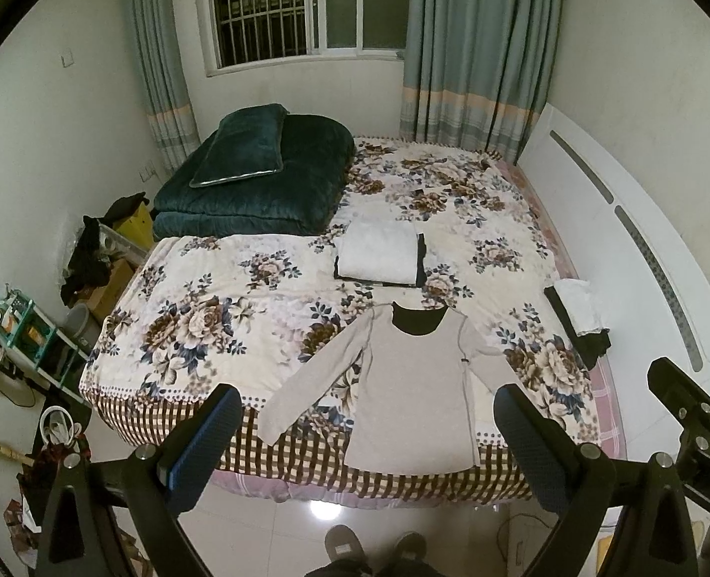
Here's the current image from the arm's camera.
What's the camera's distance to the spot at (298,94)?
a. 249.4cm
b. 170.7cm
b. 170.7cm

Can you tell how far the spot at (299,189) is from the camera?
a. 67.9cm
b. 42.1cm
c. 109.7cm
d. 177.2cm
c. 109.7cm

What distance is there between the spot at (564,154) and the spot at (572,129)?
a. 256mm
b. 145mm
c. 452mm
b. 145mm

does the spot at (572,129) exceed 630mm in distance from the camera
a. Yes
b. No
a. Yes

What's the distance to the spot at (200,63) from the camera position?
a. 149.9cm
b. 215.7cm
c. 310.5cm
a. 149.9cm

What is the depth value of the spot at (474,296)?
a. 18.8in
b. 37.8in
b. 37.8in

